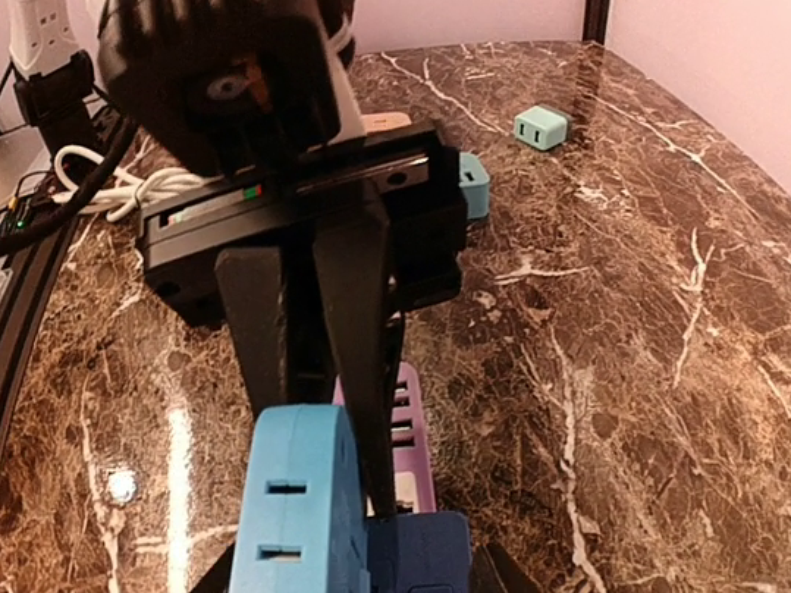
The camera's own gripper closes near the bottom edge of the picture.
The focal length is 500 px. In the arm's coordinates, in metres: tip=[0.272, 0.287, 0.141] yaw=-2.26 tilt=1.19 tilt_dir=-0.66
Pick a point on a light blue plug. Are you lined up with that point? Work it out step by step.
Light blue plug: pixel (540, 126)
Going straight down, the gripper lands at: (366, 567)
Error right in the image: about 0.154 m
Error up in the image: about 0.386 m
Image right, in the arm's axes = (cos(yaw), sin(yaw)) = (cos(-2.26), sin(-2.26)) = (-0.636, -0.772)
Image up, in the arm's axes = (-sin(yaw), cos(yaw)) = (0.772, -0.636)
Move = error right * image right + error up * image up = 0.154 * (-0.636, -0.772) + 0.386 * (0.772, -0.636) = (0.200, -0.364) m
Target = tip + move = (0.272, 0.287) + (0.200, -0.364) = (0.472, -0.077) m
Distance to move = sqrt(0.200^2 + (-0.364)^2) = 0.415 m
Lined up (within 0.02 m)? 0.415 >= 0.02, so no
